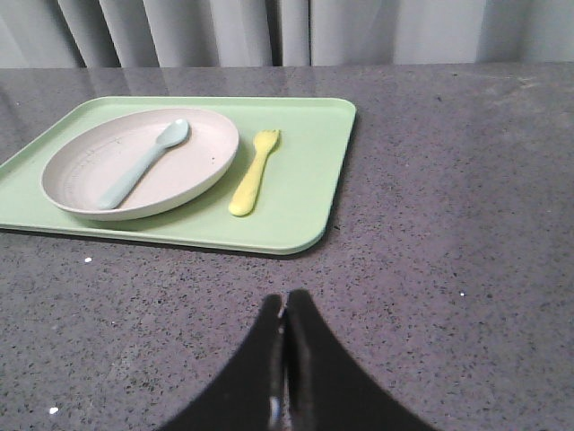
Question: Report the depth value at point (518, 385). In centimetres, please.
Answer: 25.2

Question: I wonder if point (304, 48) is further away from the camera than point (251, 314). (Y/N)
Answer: Y

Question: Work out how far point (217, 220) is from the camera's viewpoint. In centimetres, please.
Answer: 39.5

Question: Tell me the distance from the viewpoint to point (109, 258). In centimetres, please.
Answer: 37.3

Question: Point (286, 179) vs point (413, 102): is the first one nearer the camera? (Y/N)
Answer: Y

